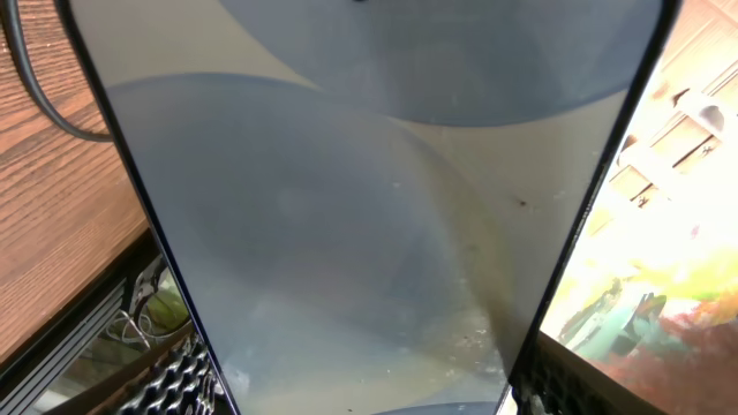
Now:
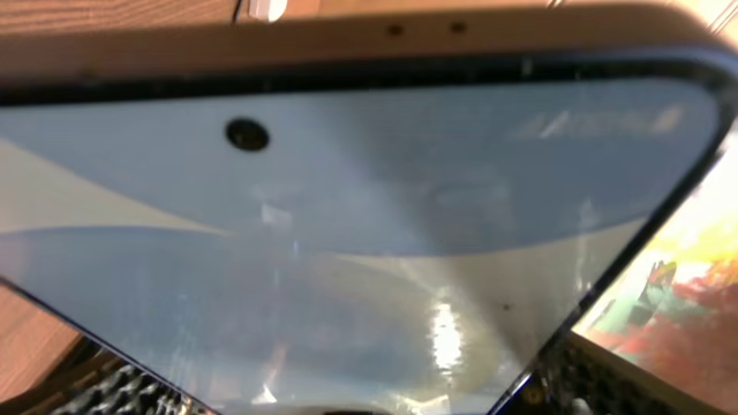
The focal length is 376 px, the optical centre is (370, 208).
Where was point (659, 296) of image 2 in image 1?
[644, 328]
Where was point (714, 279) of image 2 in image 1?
[700, 318]
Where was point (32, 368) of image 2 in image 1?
[21, 323]
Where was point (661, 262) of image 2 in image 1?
[651, 294]
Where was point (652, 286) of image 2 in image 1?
[638, 317]
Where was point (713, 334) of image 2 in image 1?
[692, 372]
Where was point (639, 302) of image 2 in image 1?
[624, 332]
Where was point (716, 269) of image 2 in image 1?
[704, 307]
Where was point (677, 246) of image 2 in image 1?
[668, 280]
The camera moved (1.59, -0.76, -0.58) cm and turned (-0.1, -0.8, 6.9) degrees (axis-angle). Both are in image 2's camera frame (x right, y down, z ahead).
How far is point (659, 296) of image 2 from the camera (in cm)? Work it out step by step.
Same point in image 1: (644, 328)
Lens distortion: small
Corrected for the turn = (644, 328) rotated by (0.1, 0.8, -6.9) degrees = (665, 294)
Parallax in x = 665 - 659 = 6 px, too small to triangulate
Depth by eye ≈ 117.8 cm
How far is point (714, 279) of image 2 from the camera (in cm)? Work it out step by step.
Same point in image 1: (700, 318)
Lens distortion: small
Corrected for the turn = (700, 318) rotated by (0.1, 0.8, -6.9) degrees = (720, 277)
Parallax in x = 720 - 714 = 6 px, too small to triangulate
Depth by eye ≈ 110.2 cm
